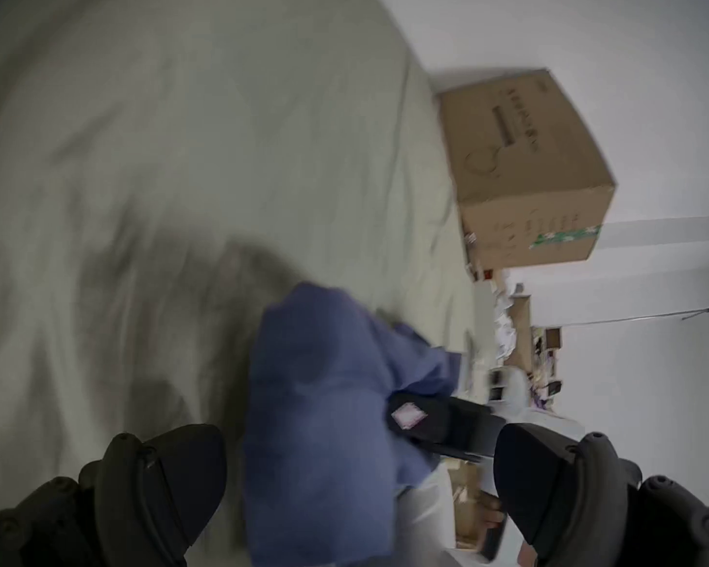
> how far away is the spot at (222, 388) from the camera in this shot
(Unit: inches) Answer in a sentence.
The spot at (222, 388) has a depth from the camera of 4.3 in.
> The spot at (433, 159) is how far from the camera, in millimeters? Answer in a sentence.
The distance from the camera to the spot at (433, 159) is 570 mm.
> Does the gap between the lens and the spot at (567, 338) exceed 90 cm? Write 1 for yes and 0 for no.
1
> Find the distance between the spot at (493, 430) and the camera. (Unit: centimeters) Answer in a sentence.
The estimated depth of the spot at (493, 430) from the camera is 18.9 cm.
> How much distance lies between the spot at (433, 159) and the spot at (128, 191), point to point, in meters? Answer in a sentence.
Taking depth into account, the spot at (433, 159) and the spot at (128, 191) are 0.606 m apart.
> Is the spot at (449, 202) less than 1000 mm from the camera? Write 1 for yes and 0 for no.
1
